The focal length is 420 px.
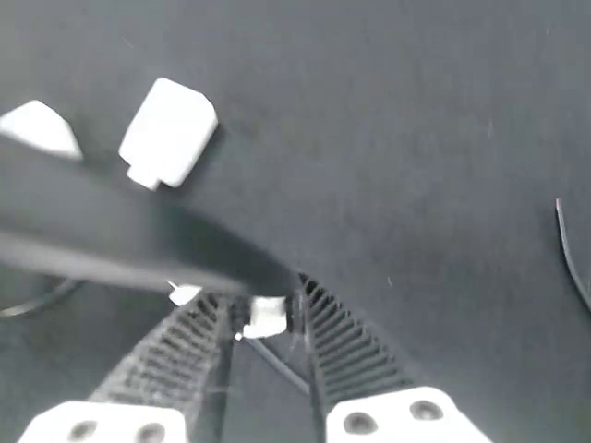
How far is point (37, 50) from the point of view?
0.831 ft

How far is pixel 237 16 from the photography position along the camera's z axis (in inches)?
10.21

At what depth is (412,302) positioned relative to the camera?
230mm

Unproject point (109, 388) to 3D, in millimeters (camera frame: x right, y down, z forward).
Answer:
(-38, 33, 82)

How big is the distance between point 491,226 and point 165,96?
0.650ft

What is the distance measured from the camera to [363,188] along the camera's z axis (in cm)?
24.2

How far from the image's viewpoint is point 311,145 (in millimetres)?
247

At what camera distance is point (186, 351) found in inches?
3.60

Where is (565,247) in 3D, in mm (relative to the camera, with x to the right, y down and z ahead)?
(149, 15, 237)

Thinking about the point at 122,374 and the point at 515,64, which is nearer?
the point at 122,374

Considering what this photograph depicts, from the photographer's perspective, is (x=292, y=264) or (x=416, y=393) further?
(x=292, y=264)

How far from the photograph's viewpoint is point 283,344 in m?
0.224

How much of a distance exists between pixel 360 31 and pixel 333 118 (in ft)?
0.198

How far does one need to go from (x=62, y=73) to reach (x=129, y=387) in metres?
0.236

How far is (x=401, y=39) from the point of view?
0.261m

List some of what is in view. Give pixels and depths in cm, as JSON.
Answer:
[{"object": "small white two-prong plug", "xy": [269, 318], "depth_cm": 12.5}]

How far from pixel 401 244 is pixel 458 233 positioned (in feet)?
0.110
